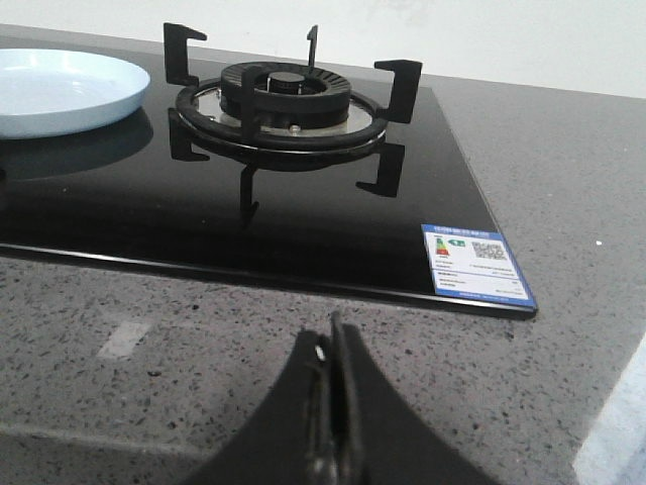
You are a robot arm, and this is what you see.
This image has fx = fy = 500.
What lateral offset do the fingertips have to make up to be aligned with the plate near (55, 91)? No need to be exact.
22 centimetres to the left

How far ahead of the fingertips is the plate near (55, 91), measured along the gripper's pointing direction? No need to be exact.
33 centimetres

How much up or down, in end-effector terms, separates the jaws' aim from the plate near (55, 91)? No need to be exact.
3 centimetres up

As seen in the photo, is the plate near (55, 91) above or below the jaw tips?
above

